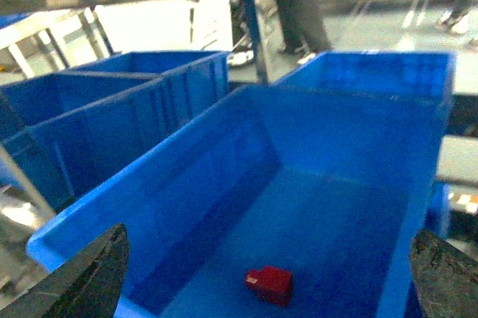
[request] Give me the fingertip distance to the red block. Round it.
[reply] 13 inches
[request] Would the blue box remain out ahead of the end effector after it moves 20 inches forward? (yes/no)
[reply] No
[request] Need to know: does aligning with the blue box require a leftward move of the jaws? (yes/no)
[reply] Yes
